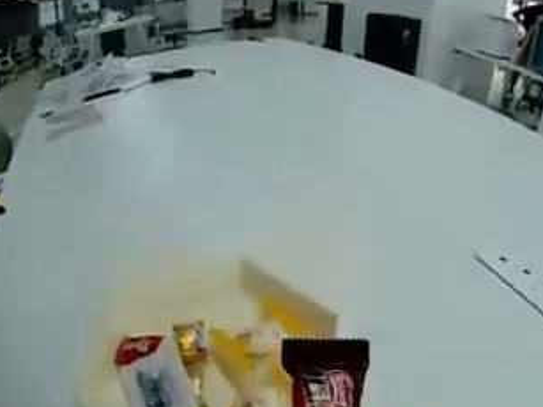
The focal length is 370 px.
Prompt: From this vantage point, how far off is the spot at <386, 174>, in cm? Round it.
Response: 56cm

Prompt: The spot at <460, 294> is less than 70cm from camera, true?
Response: Yes

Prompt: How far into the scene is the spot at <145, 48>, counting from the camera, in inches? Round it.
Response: 198in

